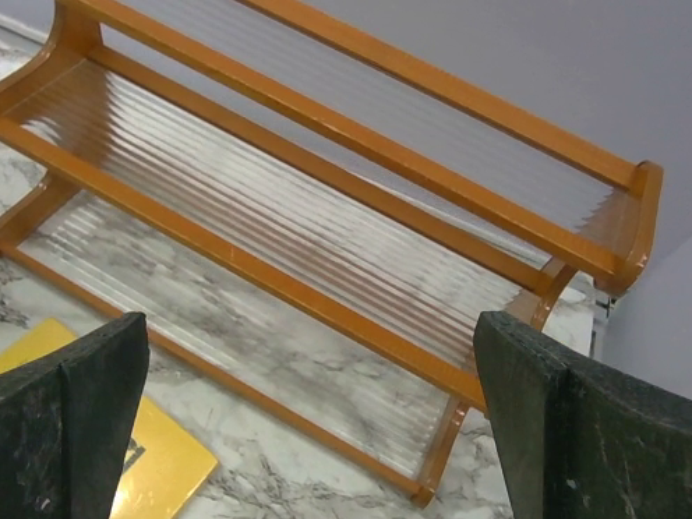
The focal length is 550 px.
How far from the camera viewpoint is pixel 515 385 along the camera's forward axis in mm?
119

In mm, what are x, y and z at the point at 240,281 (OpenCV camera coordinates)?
(-116, 24, 602)

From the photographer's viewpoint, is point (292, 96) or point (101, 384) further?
point (292, 96)

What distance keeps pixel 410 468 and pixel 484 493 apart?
7.6 centimetres

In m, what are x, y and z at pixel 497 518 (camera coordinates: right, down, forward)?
(0.142, 0.243, 0.517)

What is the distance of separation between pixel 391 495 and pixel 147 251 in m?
0.35

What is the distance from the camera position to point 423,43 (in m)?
0.57

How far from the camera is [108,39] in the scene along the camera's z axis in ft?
1.81

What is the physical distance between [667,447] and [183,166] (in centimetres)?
65.9

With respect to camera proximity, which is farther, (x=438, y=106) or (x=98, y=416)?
(x=438, y=106)

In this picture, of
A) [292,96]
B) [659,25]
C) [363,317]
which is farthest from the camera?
[659,25]

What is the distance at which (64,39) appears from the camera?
1.591 ft

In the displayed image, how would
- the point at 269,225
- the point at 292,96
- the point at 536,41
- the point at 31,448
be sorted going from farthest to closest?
the point at 269,225 → the point at 536,41 → the point at 292,96 → the point at 31,448

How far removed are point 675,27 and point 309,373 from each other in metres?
0.46

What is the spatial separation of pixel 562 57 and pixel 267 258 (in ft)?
1.20

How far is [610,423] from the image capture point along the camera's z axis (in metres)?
0.08

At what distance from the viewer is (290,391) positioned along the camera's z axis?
0.54m

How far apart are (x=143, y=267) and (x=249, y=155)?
205mm

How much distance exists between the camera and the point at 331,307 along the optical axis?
1.382 feet

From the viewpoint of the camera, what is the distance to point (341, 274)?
630mm

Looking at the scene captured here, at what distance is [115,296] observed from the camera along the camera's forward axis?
558 mm

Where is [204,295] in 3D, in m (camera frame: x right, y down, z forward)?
(-0.150, 0.038, 0.580)

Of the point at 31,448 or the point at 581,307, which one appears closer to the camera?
the point at 31,448
